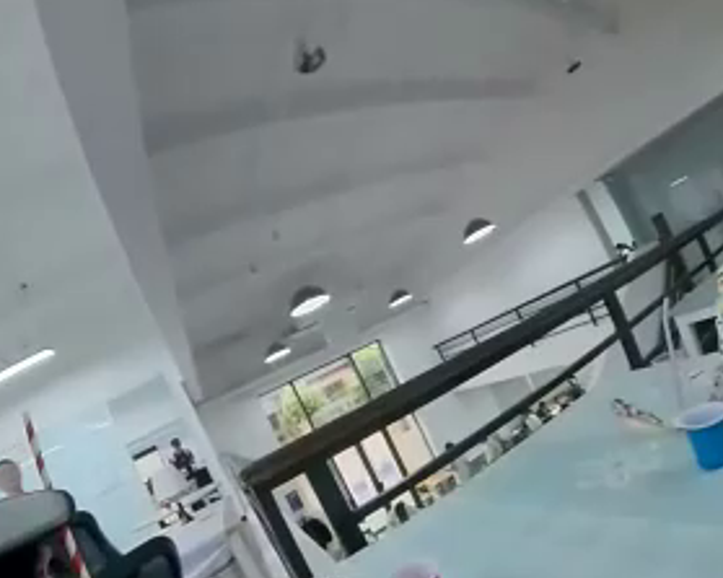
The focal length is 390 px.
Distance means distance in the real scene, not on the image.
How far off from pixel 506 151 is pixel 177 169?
496.0 centimetres

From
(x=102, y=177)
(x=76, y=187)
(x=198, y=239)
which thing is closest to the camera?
(x=102, y=177)

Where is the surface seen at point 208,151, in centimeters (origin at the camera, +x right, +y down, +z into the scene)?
(-145.3, -139.1, 369.6)

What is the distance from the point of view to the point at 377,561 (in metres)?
0.69

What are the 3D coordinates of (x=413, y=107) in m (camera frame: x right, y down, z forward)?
(0.623, -2.153, 4.637)

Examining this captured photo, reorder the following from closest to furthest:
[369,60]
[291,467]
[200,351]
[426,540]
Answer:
[426,540] < [291,467] < [369,60] < [200,351]

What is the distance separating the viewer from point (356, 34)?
129.41 inches

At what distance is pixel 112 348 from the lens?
5.07 metres

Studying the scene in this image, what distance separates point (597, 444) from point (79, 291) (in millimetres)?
5283

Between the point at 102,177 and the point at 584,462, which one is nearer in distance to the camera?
the point at 584,462

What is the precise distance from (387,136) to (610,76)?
117.86 inches

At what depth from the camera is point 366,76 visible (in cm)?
381.2

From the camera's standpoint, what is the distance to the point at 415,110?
4.70 m

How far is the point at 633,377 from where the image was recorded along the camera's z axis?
1052 mm

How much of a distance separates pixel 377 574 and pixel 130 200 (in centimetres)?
169.9

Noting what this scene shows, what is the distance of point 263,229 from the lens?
527.5 centimetres

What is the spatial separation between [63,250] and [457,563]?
14.892 feet

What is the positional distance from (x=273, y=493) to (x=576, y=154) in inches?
243.86

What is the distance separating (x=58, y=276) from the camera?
3.75m

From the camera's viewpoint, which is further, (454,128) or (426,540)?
(454,128)

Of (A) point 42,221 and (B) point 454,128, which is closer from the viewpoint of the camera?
(A) point 42,221

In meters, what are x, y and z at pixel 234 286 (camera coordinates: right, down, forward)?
(-1.852, -0.079, 5.616)

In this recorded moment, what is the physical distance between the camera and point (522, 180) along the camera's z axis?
6276 millimetres
